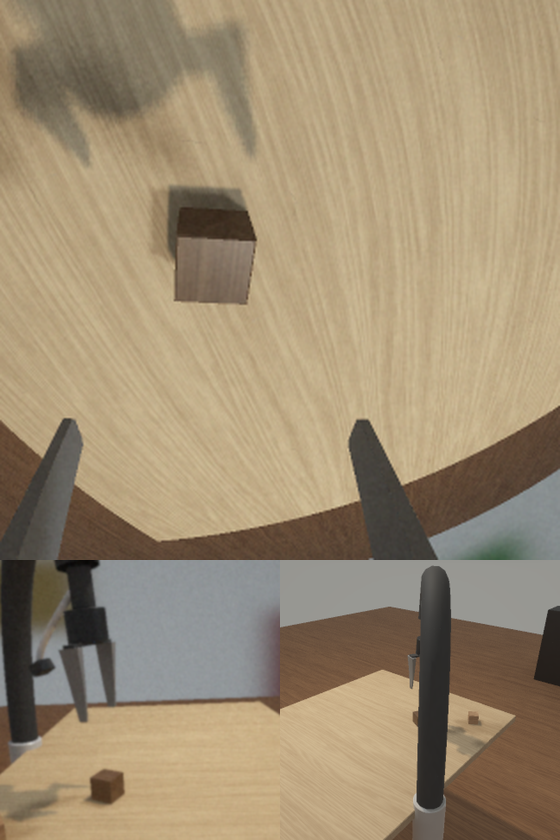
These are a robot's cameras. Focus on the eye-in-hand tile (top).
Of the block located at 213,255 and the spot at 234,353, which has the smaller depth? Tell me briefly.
The block located at 213,255 sits closer.
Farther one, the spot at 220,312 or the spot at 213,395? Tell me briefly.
The spot at 213,395 is the farther one.
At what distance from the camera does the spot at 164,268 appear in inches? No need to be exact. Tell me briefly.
Roughly 10 inches.
